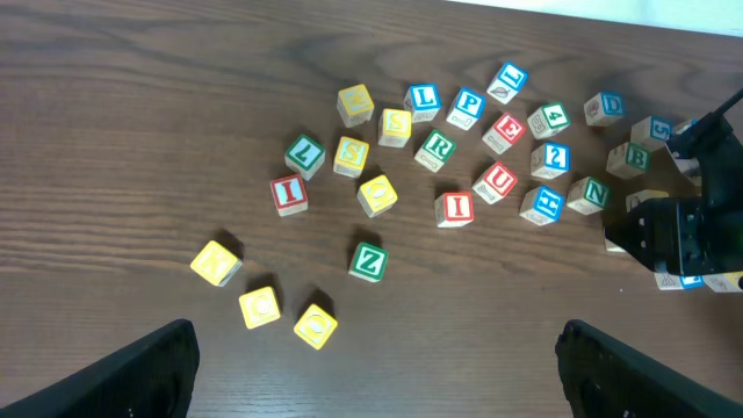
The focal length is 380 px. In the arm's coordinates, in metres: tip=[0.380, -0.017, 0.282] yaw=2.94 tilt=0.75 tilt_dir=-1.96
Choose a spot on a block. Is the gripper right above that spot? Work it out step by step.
Block: pixel (316, 325)
Where the gripper would land: (322, 322)
Error right in the image: about -0.005 m
Error up in the image: about -0.002 m
Image right, in the arm's axes = (cos(yaw), sin(yaw)) = (cos(2.94), sin(2.94)) = (-0.980, 0.200)
Image up, in the arm's axes = (-sin(yaw), cos(yaw)) = (-0.200, -0.980)
Move = error right * image right + error up * image up = -0.005 * (-0.980, 0.200) + (-0.002) * (-0.200, -0.980) = (0.005, 0.001) m
Target = tip + move = (0.380, -0.017) + (0.005, 0.001) = (0.385, -0.016) m
Length of the move = sqrt(0.005^2 + 0.001^2) = 0.005 m
Lined up (within 0.02 m)? 0.005 < 0.02, so yes
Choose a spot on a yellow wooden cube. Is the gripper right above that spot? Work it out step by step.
Yellow wooden cube: pixel (259, 305)
Where the gripper would land: (322, 322)
Error right in the image: about -0.056 m
Error up in the image: about 0.014 m
Image right, in the arm's axes = (cos(yaw), sin(yaw)) = (cos(2.94), sin(2.94)) = (-0.980, 0.200)
Image up, in the arm's axes = (-sin(yaw), cos(yaw)) = (-0.200, -0.980)
Move = error right * image right + error up * image up = -0.056 * (-0.980, 0.200) + 0.014 * (-0.200, -0.980) = (0.052, -0.025) m
Target = tip + move = (0.380, -0.017) + (0.052, -0.025) = (0.432, -0.042) m
Length of the move = sqrt(0.052^2 + (-0.025)^2) = 0.058 m
Lined up (within 0.02 m)? 0.058 >= 0.02, so no
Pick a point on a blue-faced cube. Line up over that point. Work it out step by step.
Blue-faced cube: pixel (422, 102)
Where the gripper would land: (322, 322)
Error right in the image: about 0.097 m
Error up in the image: about 0.230 m
Image right, in the arm's axes = (cos(yaw), sin(yaw)) = (cos(2.94), sin(2.94)) = (-0.980, 0.200)
Image up, in the arm's axes = (-sin(yaw), cos(yaw)) = (-0.200, -0.980)
Move = error right * image right + error up * image up = 0.097 * (-0.980, 0.200) + 0.230 * (-0.200, -0.980) = (-0.141, -0.206) m
Target = tip + move = (0.380, -0.017) + (-0.141, -0.206) = (0.239, -0.223) m
Length of the move = sqrt((-0.141)^2 + (-0.206)^2) = 0.250 m
Already lined up (within 0.02 m)? 0.250 >= 0.02, so no
